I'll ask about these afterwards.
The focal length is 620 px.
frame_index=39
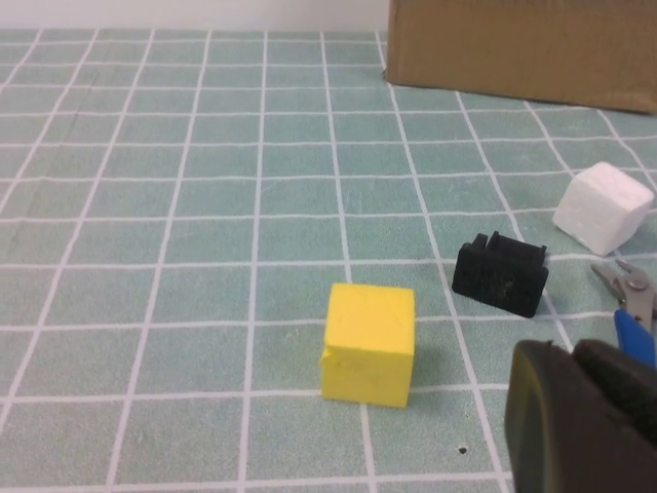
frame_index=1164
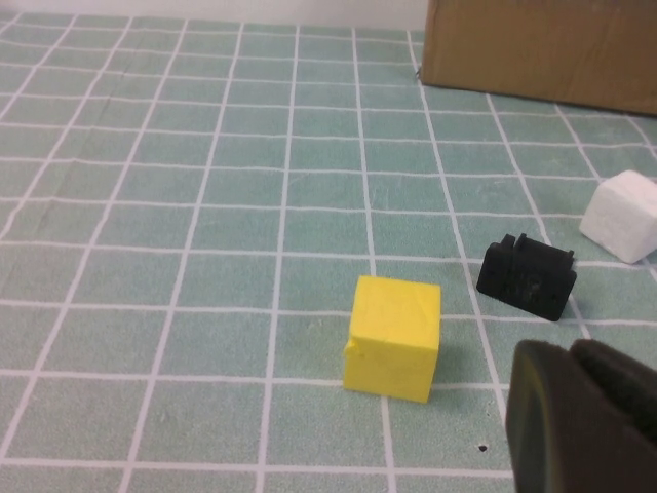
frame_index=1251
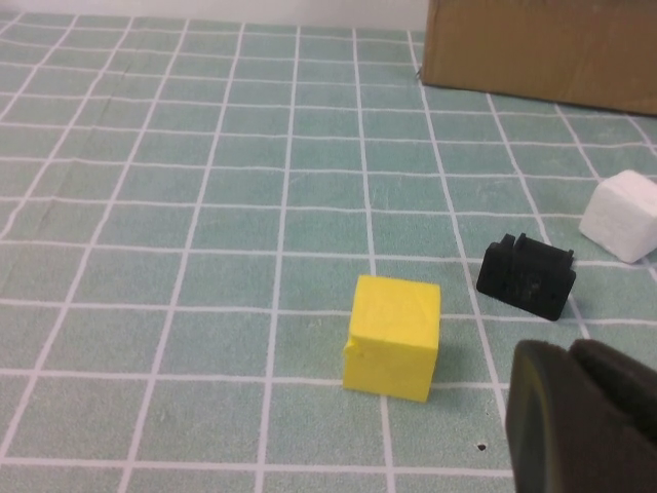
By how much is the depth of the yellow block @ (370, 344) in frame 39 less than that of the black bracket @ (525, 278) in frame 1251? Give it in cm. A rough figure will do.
5

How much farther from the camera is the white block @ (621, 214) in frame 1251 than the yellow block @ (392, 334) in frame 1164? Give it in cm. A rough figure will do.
8

